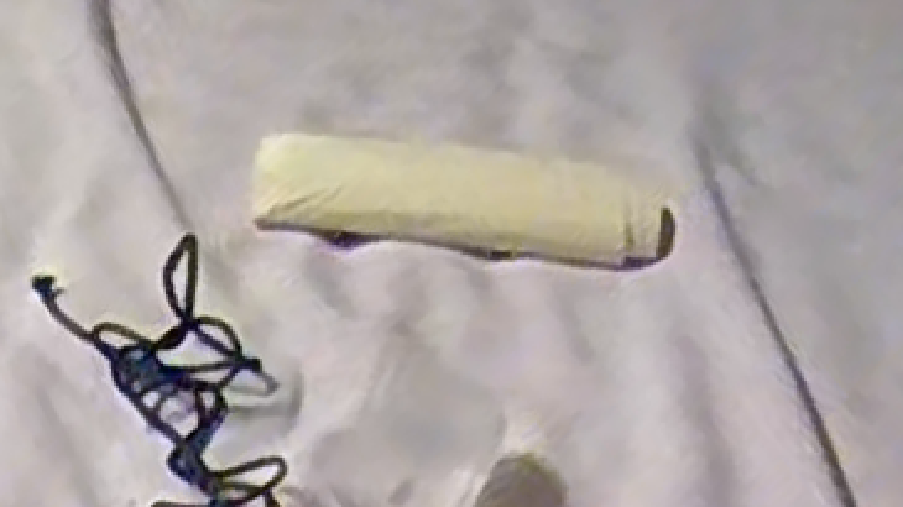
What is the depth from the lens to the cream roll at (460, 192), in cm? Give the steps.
Edges: (251, 170), (669, 223)
Physical size across the line of sight ≈ 18.7 cm
Size in the image = √((669 - 251)² + (223 - 170)²) = 421 px
Focal length ≈ 1600 px
Distance = focal length · physical size / size in the image = 1600 · 18.7 / 421 = 71.1 cm
